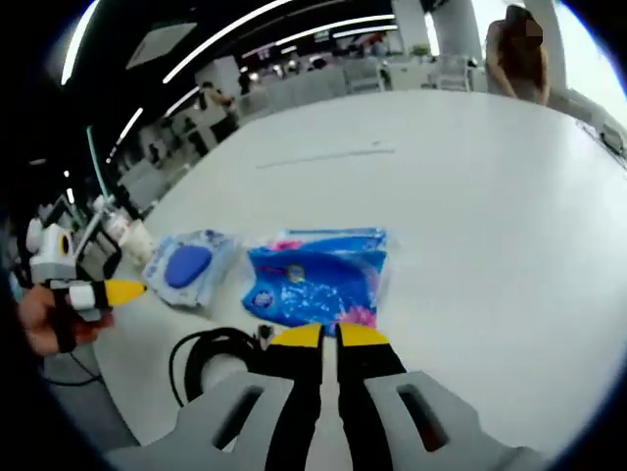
How do point x=212, y=107 and point x=293, y=259 compare, which is closer to the camera? -> point x=293, y=259
Which sits in front relative to the camera, point x=344, y=180 or point x=259, y=102? -> point x=344, y=180
How far from point x=259, y=102 is point x=193, y=154 (centimetres)? -> 184.6cm
Need depth of point x=193, y=154 from the camera. Give it in centimetres. -> 322.7cm
Seen from the camera, which is farther off, point x=456, y=187 or point x=329, y=256? -> point x=456, y=187
